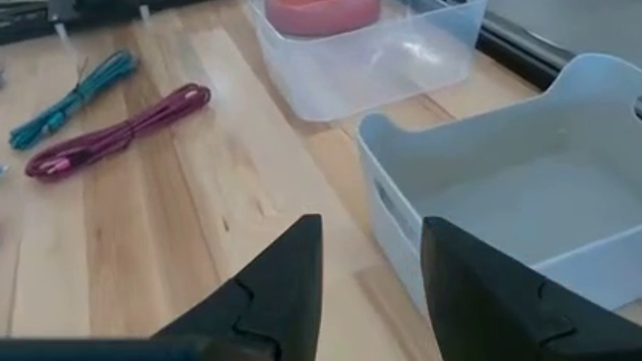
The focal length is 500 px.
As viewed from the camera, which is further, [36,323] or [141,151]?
[141,151]

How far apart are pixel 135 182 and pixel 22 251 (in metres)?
0.091

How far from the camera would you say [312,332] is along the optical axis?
0.089 m

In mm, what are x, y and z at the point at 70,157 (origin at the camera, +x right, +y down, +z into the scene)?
(-204, -19, 408)

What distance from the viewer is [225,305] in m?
0.067

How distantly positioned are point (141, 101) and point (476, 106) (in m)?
0.322

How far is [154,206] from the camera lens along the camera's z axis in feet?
1.231

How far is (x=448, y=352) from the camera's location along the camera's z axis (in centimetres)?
9.0

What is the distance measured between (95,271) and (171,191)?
8.3cm

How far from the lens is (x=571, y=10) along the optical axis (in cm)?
274.3

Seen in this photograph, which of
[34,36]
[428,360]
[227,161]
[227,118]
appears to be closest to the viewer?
[428,360]

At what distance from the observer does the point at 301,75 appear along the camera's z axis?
1.340 feet

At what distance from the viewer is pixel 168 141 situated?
0.440 metres

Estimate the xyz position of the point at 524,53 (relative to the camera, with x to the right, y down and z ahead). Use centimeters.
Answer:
(19.9, -12.4, 47.8)

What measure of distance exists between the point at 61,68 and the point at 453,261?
1.954ft

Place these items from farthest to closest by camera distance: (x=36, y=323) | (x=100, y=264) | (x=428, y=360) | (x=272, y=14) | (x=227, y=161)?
1. (x=272, y=14)
2. (x=227, y=161)
3. (x=100, y=264)
4. (x=36, y=323)
5. (x=428, y=360)

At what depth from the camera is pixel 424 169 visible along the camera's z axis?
34.5 cm

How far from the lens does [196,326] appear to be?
0.062 meters

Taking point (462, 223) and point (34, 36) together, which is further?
point (34, 36)

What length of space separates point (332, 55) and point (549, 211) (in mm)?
201

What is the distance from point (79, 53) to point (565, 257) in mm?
581

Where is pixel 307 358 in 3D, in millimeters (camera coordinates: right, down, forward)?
(-2, 29, 84)

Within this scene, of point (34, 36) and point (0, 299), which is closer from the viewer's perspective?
point (0, 299)
